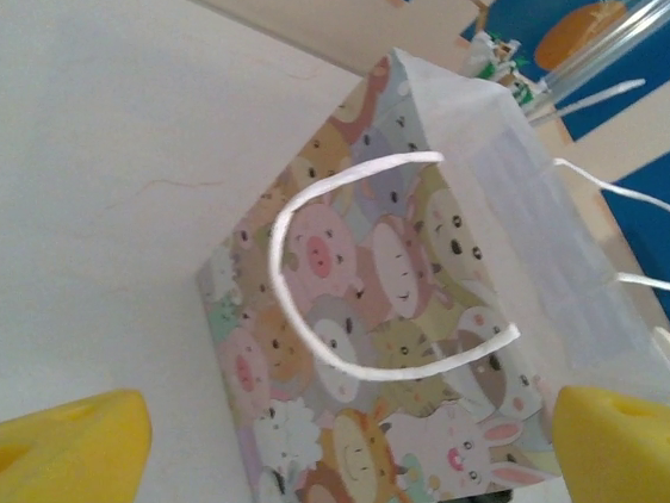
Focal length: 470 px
Looking at this photo, is the point at 590,31 farther from the camera than the point at 79,202? Return a boolean.

True

What's the distance between the point at 336,161 and the point at 100,305? Tell me briefly.

It comes to 8.5 inches.

In this photo, does the point at 336,161 lie less than 5.1 inches from the point the shot was taken from? Return a boolean.

False

